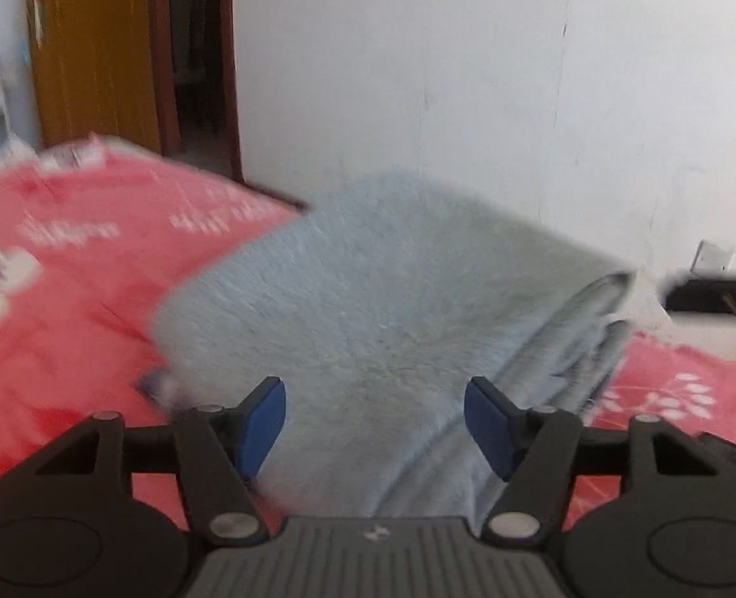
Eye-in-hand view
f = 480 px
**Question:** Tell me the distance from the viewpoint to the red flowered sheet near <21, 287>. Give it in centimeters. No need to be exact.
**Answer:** 45 cm

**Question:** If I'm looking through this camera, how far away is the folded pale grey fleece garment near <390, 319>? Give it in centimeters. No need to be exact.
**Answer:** 22 cm

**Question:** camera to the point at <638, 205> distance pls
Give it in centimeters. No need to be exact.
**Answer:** 102 cm

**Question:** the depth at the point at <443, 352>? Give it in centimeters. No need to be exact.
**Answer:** 20 cm

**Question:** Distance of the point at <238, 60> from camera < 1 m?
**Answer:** no

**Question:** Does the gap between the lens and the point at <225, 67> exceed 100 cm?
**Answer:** yes

